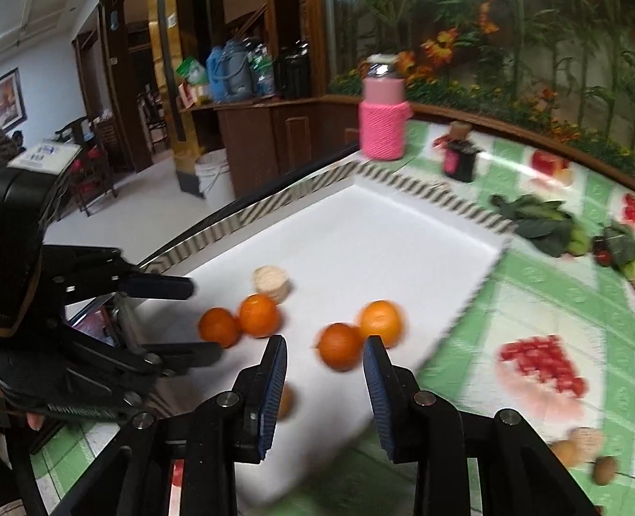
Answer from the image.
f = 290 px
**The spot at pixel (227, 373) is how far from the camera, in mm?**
182 mm

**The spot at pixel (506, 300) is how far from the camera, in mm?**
214 mm

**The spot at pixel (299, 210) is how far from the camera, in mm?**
333 mm

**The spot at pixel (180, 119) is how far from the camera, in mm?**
1782 mm

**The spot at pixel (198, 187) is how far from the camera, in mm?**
2030 mm

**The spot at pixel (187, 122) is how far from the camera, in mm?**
1728 mm

